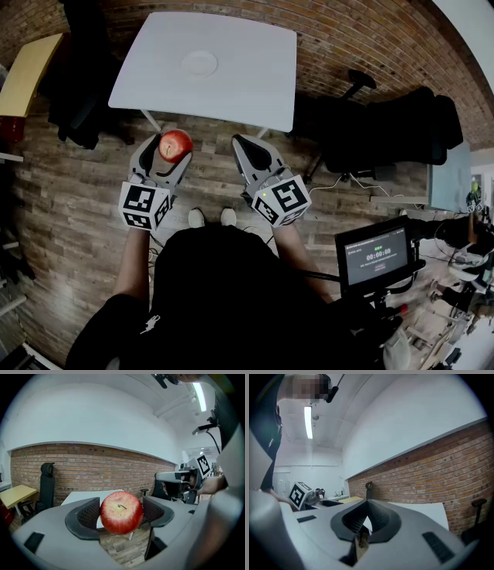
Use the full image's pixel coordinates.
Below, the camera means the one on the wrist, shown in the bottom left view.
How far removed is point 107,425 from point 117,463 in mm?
602

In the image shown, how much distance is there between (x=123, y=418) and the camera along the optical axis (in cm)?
75.3

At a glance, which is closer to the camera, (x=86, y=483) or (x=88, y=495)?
(x=88, y=495)

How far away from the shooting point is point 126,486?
3.356 ft

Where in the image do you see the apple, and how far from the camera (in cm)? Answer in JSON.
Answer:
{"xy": [121, 511], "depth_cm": 6.6}

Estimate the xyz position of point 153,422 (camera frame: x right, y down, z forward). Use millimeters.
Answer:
(837, -1276, 1104)

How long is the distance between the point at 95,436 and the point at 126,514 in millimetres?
817

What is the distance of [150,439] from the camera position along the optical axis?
1.058m

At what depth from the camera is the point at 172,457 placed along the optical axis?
5.268ft

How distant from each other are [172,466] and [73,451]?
314.6 centimetres

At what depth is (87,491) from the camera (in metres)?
0.747

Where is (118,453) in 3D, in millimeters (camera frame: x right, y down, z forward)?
(-54, -300, 922)

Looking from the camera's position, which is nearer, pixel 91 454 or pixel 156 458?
pixel 91 454

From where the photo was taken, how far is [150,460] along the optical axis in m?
1.282

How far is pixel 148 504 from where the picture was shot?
67 millimetres

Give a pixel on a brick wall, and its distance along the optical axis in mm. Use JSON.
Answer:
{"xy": [95, 469], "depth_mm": 788}

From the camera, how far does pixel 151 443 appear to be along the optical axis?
1074 mm

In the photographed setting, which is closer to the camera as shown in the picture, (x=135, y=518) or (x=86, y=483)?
(x=135, y=518)

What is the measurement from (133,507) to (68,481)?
0.934m
